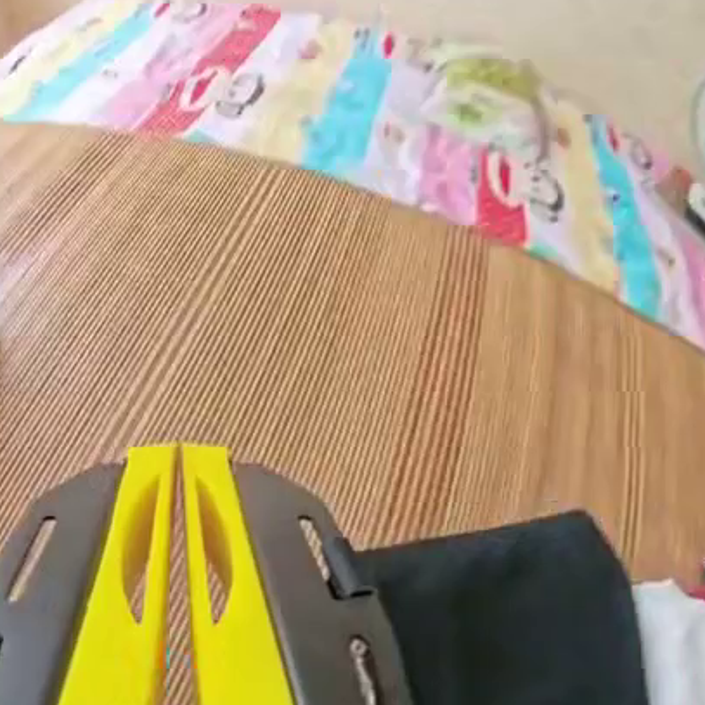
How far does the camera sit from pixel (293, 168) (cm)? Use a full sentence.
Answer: Seen from the camera, pixel (293, 168) lies at a depth of 77.1 centimeters.
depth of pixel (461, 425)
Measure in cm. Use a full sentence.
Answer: Pixel (461, 425) sits 58.1 centimeters from the camera.
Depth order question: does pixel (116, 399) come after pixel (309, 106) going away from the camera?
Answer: Nope.
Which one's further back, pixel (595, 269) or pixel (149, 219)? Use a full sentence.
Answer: In this photo, of pixel (595, 269) and pixel (149, 219), the more distant one is pixel (595, 269).
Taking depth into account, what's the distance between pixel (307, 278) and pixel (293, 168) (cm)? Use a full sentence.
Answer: A string stretched from pixel (307, 278) to pixel (293, 168) would measure 23.2 centimeters.
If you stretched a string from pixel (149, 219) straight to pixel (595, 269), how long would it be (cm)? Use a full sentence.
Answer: Taking depth into account, pixel (149, 219) and pixel (595, 269) are 70.4 centimeters apart.
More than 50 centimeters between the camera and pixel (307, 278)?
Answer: Yep.
